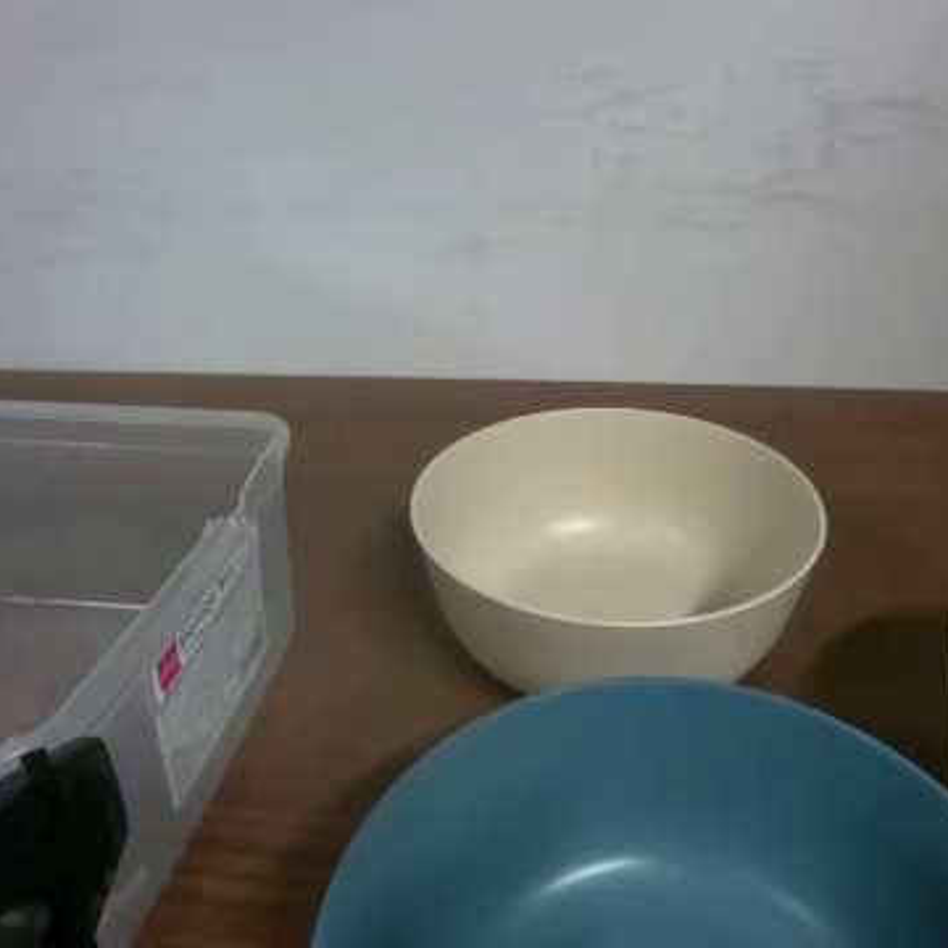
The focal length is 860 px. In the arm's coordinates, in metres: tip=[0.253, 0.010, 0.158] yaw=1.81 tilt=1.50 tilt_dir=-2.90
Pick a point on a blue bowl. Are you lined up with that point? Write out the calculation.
Blue bowl: pixel (672, 817)
Spot straight below the gripper: below the image
Offset right in the image ≈ 0.042 m
Offset up in the image ≈ 0.113 m
Image right, in the arm's axes = (cos(yaw), sin(yaw)) = (cos(1.81), sin(1.81)) = (-0.237, 0.972)
Image up, in the arm's axes = (-sin(yaw), cos(yaw)) = (-0.972, -0.237)
Move = offset right × image right + offset up × image up = 0.042 × (-0.237, 0.972) + 0.113 × (-0.972, -0.237) = (-0.120, 0.014) m
Target = tip + move = (0.253, 0.010) + (-0.120, 0.014) = (0.133, 0.024) m
Length of the move = √((-0.120)² + 0.014²) = 0.121 m
Lined up (within 0.02 m)? 0.121 ≥ 0.02, so no
